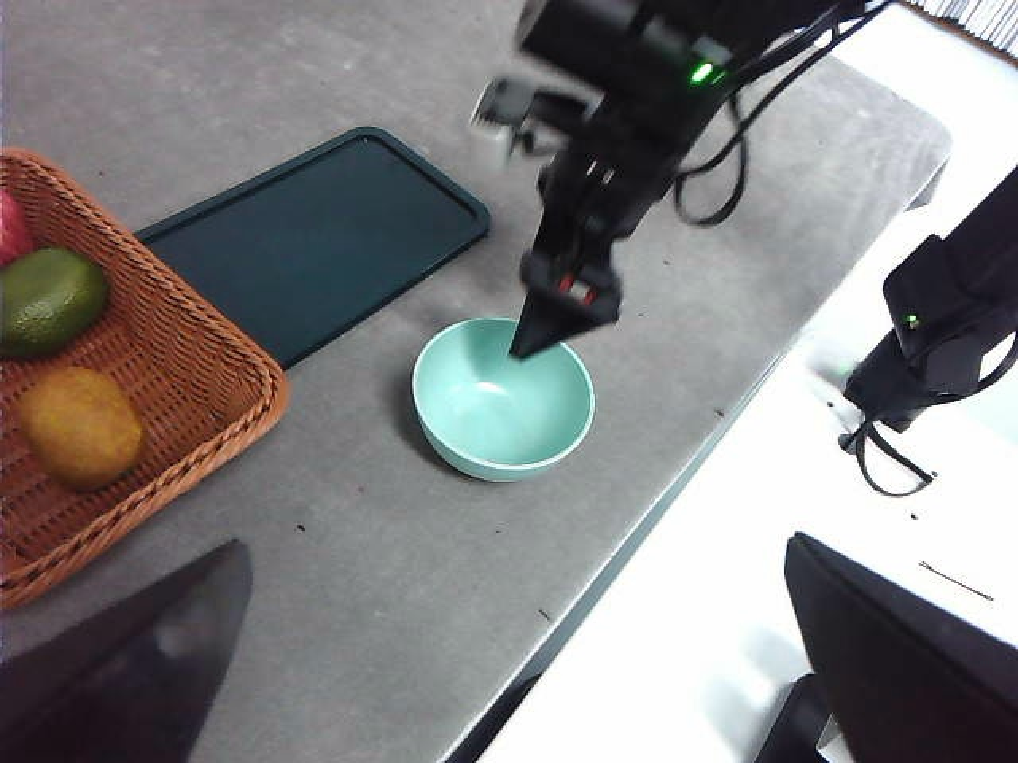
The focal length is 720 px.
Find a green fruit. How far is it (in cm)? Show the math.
Location: (48, 299)
Endpoints: (54, 247), (54, 352)
Apparent span = 352 - 247 = 105 px
True span ≈ 6.5 cm
Depth = focal length × true span / apparent span = 720 × 6.5 / 105 = 44.6 cm
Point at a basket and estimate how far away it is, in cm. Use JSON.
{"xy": [177, 399], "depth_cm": 46.5}
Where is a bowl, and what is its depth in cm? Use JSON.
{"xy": [501, 399], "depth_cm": 51.6}
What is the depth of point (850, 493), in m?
0.533
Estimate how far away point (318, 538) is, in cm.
44.0
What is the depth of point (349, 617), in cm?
41.7
